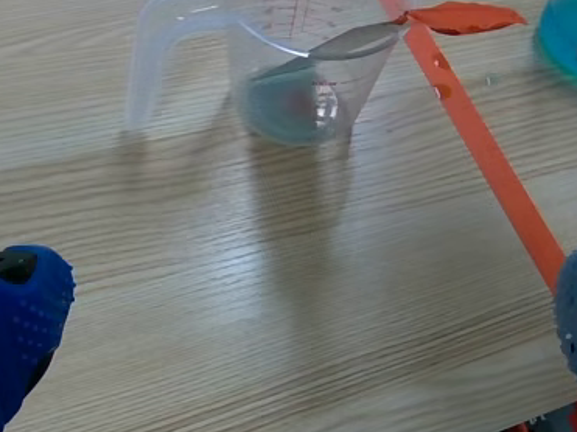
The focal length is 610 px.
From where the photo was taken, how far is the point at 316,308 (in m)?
0.305

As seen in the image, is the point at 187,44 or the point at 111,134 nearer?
the point at 111,134

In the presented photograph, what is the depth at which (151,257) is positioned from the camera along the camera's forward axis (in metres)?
0.304

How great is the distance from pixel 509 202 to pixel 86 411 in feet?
0.828

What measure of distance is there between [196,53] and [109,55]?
0.051 m

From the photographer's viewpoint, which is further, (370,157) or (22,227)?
(370,157)

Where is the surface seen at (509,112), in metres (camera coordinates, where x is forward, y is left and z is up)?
(0.389, -0.137, 0.064)

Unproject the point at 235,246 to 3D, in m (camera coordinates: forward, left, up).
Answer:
(0.314, 0.027, -0.016)

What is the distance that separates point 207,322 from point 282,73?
0.400ft

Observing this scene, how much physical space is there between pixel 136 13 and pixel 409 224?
8.35 inches

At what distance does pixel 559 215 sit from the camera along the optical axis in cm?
35.6

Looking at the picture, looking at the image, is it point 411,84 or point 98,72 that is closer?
point 98,72

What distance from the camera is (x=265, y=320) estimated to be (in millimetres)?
297

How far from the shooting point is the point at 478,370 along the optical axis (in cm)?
30.2

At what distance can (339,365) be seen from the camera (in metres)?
0.292

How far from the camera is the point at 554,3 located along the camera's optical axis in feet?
1.298

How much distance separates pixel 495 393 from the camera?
29.8cm
